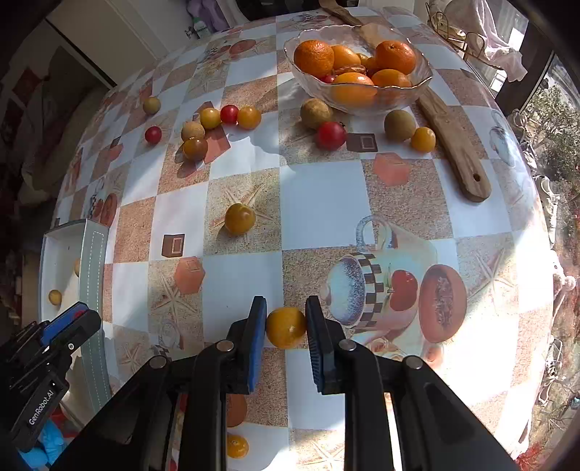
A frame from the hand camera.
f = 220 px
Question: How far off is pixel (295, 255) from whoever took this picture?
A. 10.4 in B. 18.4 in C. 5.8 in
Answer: C

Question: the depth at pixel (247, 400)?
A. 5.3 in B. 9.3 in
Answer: A

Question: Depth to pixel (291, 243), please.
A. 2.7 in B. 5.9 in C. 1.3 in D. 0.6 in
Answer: B

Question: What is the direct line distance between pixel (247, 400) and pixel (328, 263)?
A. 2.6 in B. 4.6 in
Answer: B

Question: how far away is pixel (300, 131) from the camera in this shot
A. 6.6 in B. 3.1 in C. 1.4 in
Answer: A

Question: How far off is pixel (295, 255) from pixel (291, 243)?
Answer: 0.3 in

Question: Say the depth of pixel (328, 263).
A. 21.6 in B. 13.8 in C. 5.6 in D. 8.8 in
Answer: C

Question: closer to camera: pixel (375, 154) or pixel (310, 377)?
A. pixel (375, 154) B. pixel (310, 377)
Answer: B

